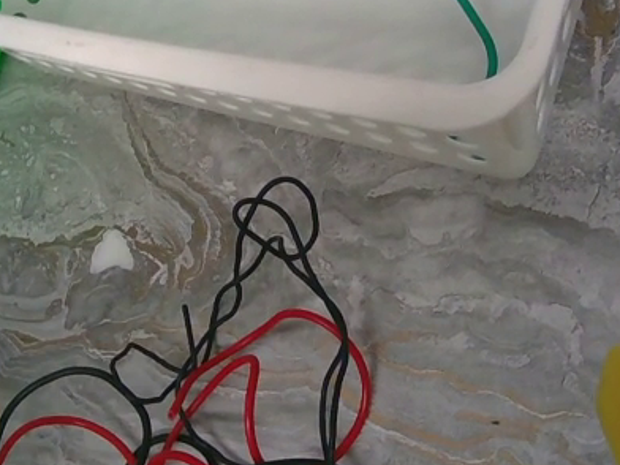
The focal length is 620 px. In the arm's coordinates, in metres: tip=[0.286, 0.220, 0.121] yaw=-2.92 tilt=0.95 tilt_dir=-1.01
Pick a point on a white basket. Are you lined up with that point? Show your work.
White basket: at (351, 51)
Going straight down, the gripper lands at: (450, 403)
Gap right in the picture ≈ -0.019 m
Gap up in the picture ≈ 0.123 m
Picture right, in the arm's axes = (cos(yaw), sin(yaw)) = (cos(-2.92), sin(-2.92)) = (-0.976, -0.220)
Picture up, in the arm's axes = (-sin(yaw), cos(yaw)) = (0.220, -0.976)
Move = gap right * picture right + gap up * picture up = -0.019 * (-0.976, -0.220) + 0.123 * (0.220, -0.976) = (0.046, -0.116) m
New position = tip + move = (0.286, 0.220) + (0.046, -0.116) = (0.332, 0.104) m
Distance to move = sqrt(0.046^2 + (-0.116)^2) = 0.125 m
Lined up (within 0.02 m)? 0.125 >= 0.02, so no
